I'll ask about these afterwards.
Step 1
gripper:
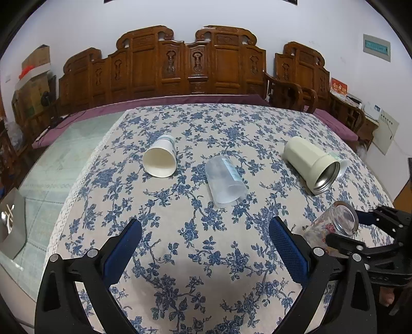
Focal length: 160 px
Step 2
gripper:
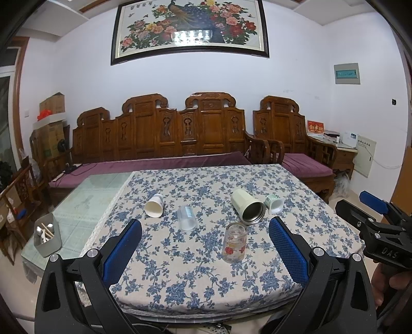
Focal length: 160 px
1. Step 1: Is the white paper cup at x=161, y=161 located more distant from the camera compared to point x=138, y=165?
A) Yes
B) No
B
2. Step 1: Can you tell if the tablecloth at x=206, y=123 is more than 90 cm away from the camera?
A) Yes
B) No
B
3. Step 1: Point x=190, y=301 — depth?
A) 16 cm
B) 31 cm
A
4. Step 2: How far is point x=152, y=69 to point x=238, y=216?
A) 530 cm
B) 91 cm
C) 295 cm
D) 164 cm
D
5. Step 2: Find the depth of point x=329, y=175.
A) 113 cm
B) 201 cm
A
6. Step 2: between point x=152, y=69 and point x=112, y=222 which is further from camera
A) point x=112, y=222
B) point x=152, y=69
B
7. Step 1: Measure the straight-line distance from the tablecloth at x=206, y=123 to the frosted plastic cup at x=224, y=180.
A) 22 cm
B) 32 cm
B
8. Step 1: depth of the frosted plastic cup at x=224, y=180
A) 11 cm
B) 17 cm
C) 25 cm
C
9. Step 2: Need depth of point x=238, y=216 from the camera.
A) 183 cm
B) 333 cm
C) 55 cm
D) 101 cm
C
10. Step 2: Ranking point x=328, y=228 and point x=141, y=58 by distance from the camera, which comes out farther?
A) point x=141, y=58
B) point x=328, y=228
A
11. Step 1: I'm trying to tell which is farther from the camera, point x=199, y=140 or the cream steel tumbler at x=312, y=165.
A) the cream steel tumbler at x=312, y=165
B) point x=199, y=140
B
